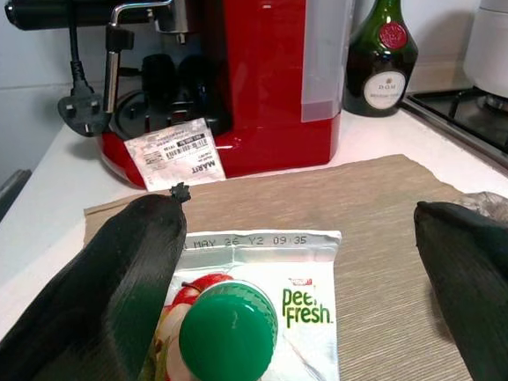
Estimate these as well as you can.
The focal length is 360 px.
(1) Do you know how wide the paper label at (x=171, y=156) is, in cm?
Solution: The width across the paper label at (x=171, y=156) works out to 5.1 centimetres.
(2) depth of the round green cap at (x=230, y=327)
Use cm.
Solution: Seen from the camera, the round green cap at (x=230, y=327) lies at a depth of 9.9 centimetres.
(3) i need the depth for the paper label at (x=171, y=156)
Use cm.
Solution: The range from the camera to the paper label at (x=171, y=156) is 33.0 centimetres.
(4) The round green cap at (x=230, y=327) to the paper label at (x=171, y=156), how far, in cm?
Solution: The paper label at (x=171, y=156) lies at a distance from the round green cap at (x=230, y=327) of about 25.1 centimetres.
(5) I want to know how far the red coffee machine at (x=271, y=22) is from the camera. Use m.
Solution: The camera sees the red coffee machine at (x=271, y=22) at a depth of 0.302 metres.
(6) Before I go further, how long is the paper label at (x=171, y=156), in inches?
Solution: The actual length of the paper label at (x=171, y=156) is close to 2.8 inches.
